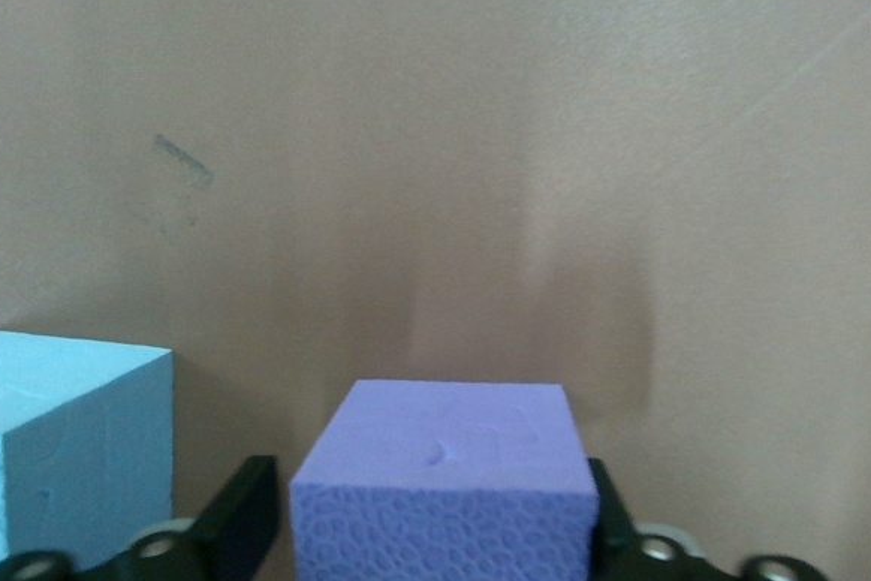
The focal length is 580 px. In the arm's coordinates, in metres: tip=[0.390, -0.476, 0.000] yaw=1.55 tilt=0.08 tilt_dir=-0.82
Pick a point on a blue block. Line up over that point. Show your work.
Blue block: pixel (66, 439)
Spot straight below the gripper: (424, 498)
Offset right in the image ≈ -0.079 m
Offset up in the image ≈ 0.030 m
Image right, in the arm's axes = (cos(yaw), sin(yaw)) = (cos(1.55), sin(1.55)) = (0.021, 1.000)
Image up, in the arm's axes = (-sin(yaw), cos(yaw)) = (-1.000, 0.021)
Move = offset right · image right + offset up · image up = -0.079 · (0.021, 1.000) + 0.030 · (-1.000, 0.021) = (-0.032, -0.078) m
New position = tip + move = (0.390, -0.476) + (-0.032, -0.078) = (0.358, -0.554) m
Distance to move = √((-0.032)² + (-0.078)²) = 0.084 m
Lined up already (within 0.02 m)? 0.084 ≥ 0.02, so no
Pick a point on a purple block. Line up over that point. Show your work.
Purple block: pixel (445, 496)
Spot straight below the gripper: (424, 498)
Offset right in the image ≈ 0.010 m
Offset up in the image ≈ 0.026 m
Image right, in the arm's axes = (cos(yaw), sin(yaw)) = (cos(1.55), sin(1.55)) = (0.021, 1.000)
Image up, in the arm's axes = (-sin(yaw), cos(yaw)) = (-1.000, 0.021)
Move = offset right · image right + offset up · image up = 0.010 · (0.021, 1.000) + 0.026 · (-1.000, 0.021) = (-0.026, 0.011) m
New position = tip + move = (0.390, -0.476) + (-0.026, 0.011) = (0.364, -0.465) m
Distance to move = √((-0.026)² + 0.011²) = 0.028 m
Lined up already (within 0.02 m)? 0.028 ≥ 0.02, so no
